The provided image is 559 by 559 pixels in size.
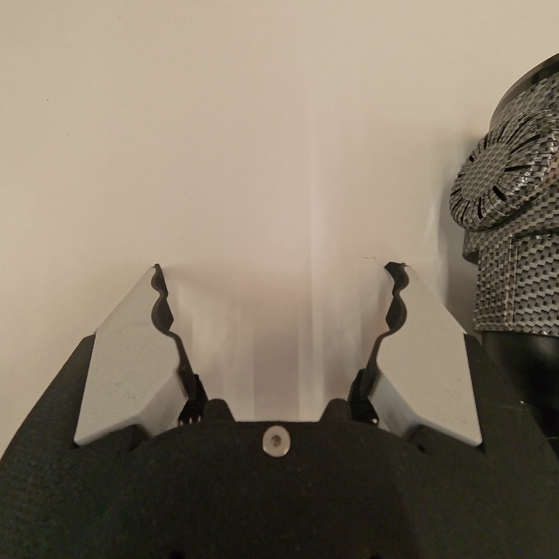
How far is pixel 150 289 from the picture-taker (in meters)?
0.10

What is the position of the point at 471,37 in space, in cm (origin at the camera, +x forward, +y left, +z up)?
(16.8, -13.8, 17.4)

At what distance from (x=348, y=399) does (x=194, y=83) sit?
23.0 cm

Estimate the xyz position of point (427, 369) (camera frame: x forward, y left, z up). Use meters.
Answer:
(0.069, -0.043, -0.026)

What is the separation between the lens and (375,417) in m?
0.12

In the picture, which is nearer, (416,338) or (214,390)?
(416,338)

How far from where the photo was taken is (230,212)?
5.88 inches

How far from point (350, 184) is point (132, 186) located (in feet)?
0.47

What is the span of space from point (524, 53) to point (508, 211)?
165 millimetres

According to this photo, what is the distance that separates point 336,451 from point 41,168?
22.9cm

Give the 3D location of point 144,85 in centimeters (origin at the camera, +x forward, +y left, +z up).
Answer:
(16.6, 9.5, 13.7)

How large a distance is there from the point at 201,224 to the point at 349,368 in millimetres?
124

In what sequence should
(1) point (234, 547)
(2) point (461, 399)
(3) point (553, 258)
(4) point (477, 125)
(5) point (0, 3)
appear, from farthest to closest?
(5) point (0, 3) → (4) point (477, 125) → (3) point (553, 258) → (2) point (461, 399) → (1) point (234, 547)

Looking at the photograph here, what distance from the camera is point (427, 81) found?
163mm

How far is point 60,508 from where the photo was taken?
4.3 cm

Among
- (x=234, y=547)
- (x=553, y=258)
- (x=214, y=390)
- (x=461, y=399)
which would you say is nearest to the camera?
(x=234, y=547)

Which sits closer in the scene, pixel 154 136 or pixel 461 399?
pixel 461 399

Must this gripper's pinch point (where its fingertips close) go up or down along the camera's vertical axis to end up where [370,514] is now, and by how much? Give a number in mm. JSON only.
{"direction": "down", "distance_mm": 55}

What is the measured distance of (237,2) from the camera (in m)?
0.18

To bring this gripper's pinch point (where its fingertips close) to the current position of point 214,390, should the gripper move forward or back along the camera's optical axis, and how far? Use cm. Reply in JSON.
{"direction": "back", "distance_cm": 2.1}

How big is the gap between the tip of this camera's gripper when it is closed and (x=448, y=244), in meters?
0.10

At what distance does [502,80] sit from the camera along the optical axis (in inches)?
6.37

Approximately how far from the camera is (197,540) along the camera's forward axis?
0.04 metres

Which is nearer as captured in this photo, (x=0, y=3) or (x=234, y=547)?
(x=234, y=547)

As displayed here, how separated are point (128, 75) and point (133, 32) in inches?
1.48

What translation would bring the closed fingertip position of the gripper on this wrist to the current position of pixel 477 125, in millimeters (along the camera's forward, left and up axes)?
(4, -132, 88)

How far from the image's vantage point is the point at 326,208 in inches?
5.85
